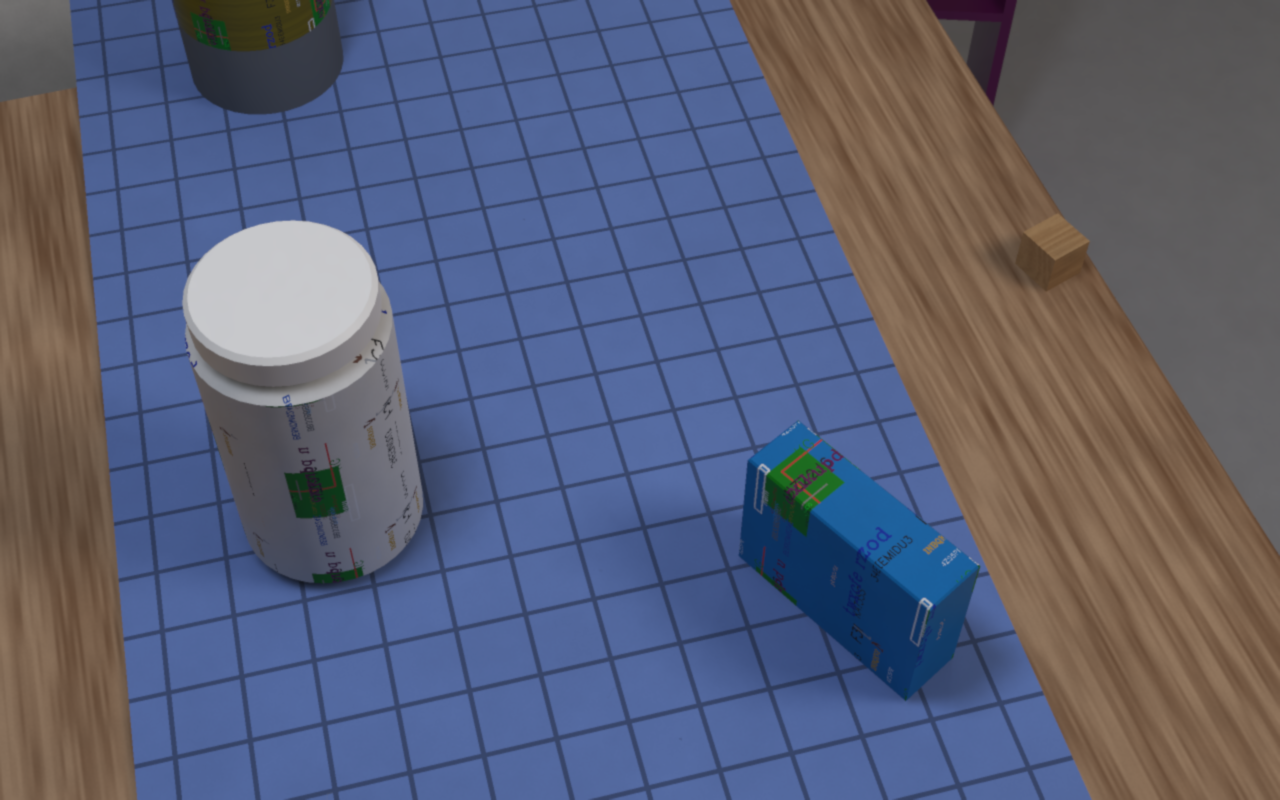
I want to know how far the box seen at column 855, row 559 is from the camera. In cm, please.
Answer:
60.7
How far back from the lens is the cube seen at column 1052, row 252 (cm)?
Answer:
75.7
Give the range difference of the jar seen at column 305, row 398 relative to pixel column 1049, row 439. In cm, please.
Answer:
-14.4
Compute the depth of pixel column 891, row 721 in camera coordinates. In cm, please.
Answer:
63.5
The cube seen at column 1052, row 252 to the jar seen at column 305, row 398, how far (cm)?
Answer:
35.3
